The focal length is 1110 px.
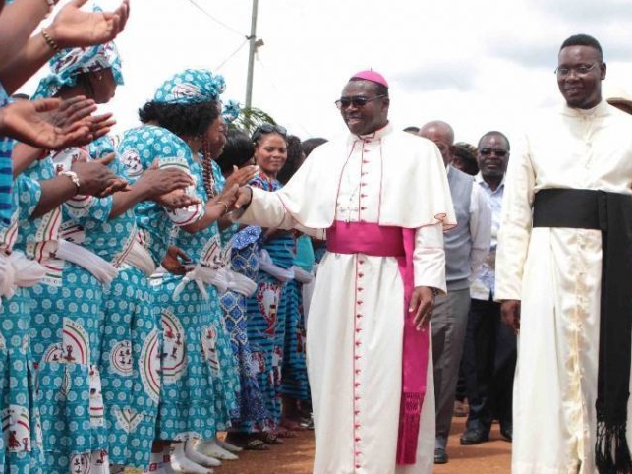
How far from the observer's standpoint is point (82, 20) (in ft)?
10.3

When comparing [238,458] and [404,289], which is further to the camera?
[238,458]

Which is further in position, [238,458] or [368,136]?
[238,458]

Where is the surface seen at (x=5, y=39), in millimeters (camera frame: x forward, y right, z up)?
(2887, -798, 507)

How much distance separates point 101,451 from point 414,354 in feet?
7.15

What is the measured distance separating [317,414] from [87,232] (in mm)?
2107

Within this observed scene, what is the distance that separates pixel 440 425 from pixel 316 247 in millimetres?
3333

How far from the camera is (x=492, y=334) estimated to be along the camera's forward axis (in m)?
10.1

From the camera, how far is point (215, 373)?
7.13m

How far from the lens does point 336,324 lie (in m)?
6.77

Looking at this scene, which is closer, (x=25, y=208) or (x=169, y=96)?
(x=25, y=208)

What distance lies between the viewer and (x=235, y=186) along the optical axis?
664 centimetres

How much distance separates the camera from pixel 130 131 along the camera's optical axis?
21.0ft

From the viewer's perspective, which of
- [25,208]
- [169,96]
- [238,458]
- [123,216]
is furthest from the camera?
[238,458]

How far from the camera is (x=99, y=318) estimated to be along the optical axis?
5.49 m

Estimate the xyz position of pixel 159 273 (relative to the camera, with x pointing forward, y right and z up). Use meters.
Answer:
(6.84, -0.96, -0.23)

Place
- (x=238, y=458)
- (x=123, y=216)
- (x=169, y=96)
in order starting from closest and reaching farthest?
1. (x=123, y=216)
2. (x=169, y=96)
3. (x=238, y=458)

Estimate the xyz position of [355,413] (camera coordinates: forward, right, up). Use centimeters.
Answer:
(672, 24, -107)

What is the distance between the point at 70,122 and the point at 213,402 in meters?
3.91

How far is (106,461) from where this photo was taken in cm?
549

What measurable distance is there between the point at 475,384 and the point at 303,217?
3.54 metres

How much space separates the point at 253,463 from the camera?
827 centimetres

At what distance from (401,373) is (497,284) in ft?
2.70
